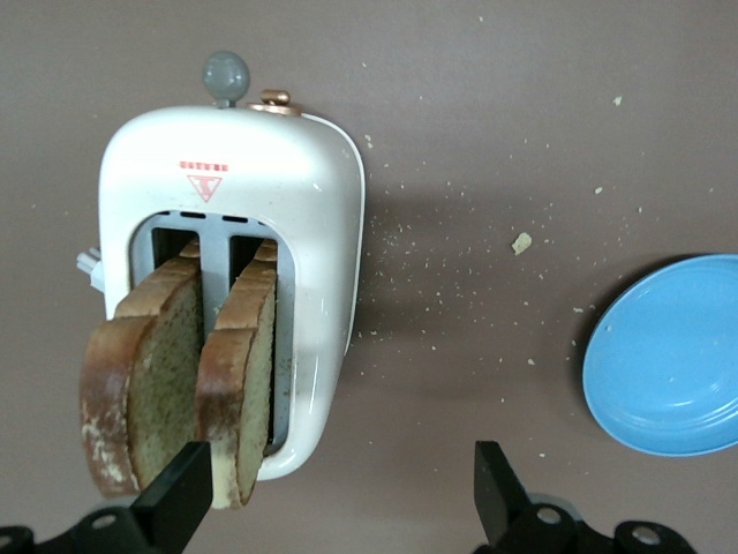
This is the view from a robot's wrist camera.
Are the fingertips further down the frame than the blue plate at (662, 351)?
Yes
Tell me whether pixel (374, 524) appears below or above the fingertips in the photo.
Below
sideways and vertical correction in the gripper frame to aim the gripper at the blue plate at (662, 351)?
Right by 27.8 cm, then down by 2.3 cm
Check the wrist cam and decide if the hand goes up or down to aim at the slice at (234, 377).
Up
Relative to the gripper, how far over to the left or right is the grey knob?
Left by 6.3 cm
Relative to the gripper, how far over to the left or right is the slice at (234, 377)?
Left by 4.6 cm
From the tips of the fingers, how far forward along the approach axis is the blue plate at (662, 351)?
24.5 cm
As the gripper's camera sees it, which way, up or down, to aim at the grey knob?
Up
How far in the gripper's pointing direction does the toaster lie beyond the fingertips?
6.3 cm
